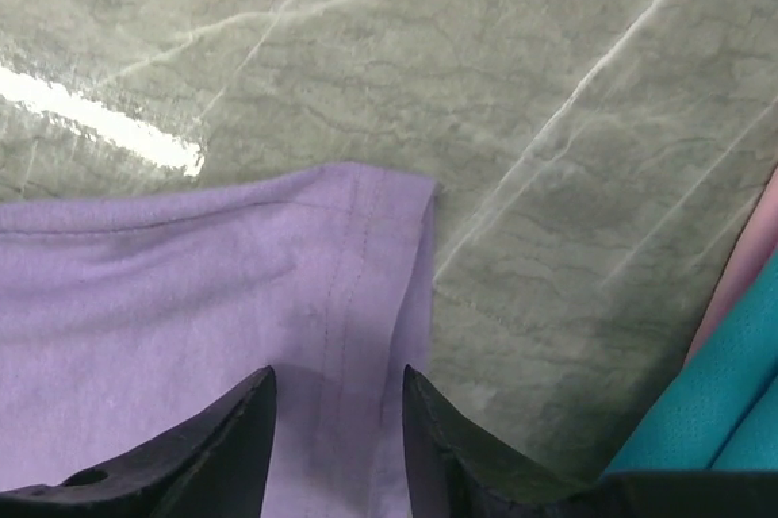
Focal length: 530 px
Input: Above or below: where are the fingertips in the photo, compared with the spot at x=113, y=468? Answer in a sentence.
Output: The fingertips appear above the spot at x=113, y=468 in the photo.
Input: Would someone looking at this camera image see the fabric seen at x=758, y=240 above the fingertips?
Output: Yes.
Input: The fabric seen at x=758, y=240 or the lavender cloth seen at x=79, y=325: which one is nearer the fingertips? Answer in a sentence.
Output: The lavender cloth is nearer.
